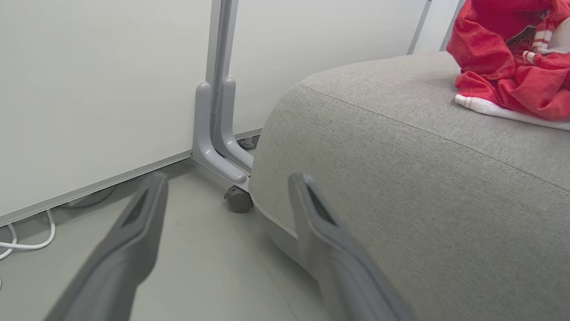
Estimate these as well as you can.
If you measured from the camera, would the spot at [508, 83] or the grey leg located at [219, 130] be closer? The nearer one is the spot at [508, 83].
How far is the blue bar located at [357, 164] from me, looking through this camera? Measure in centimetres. There isn't a blue bar in this view.
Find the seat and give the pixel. [476, 194]
